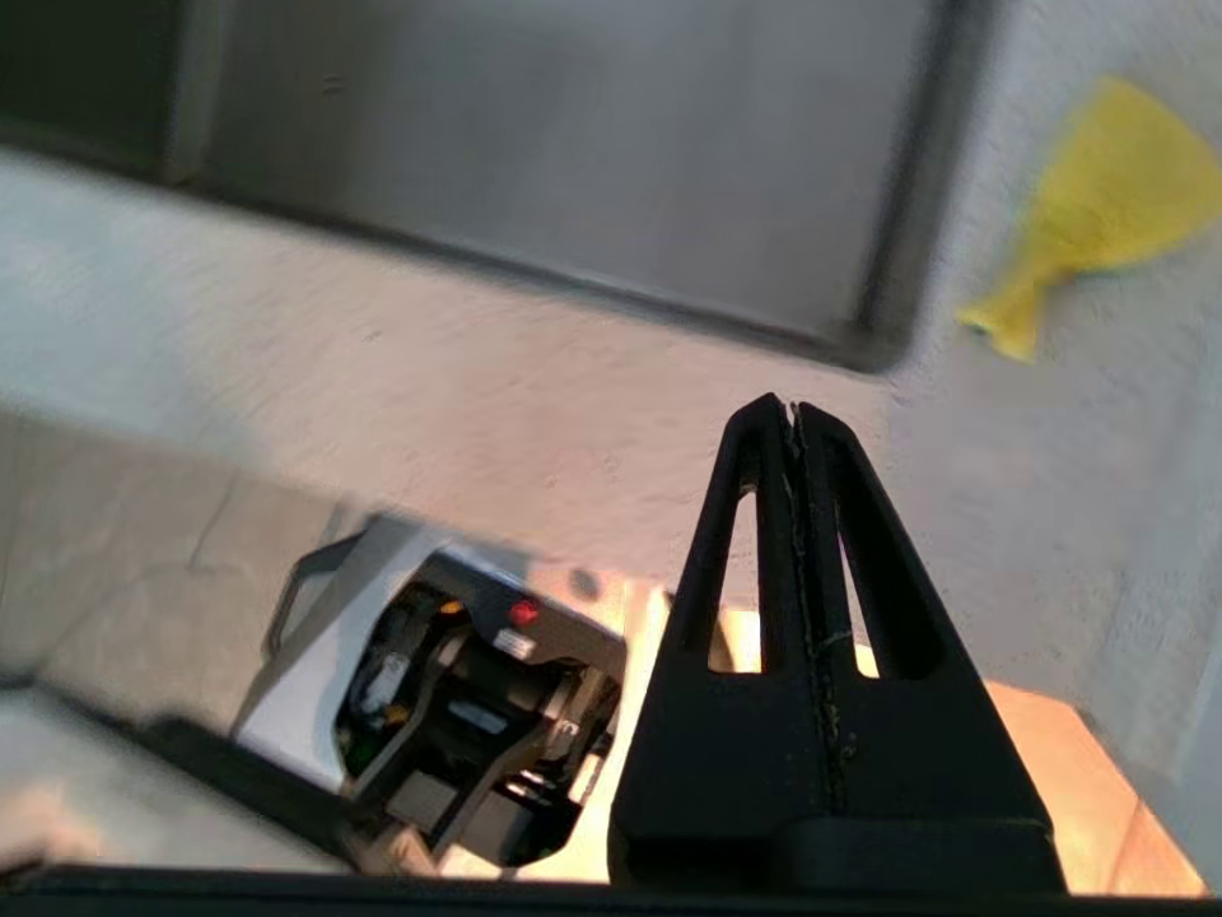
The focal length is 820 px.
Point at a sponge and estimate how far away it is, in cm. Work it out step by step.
Position in the image: (1104, 204)
Opposite edges: (994, 350), (1184, 122)
Size in pixels = sqrt((1184 - 994)^2 + (350 - 122)^2) = 297 px
True size ≈ 10.3 cm
Depth = focal length * true size / size in pixels = 820 * 10.3 / 297 = 28.4 cm
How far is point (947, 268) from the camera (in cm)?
30.5
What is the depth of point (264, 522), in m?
1.299
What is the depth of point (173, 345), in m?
0.344
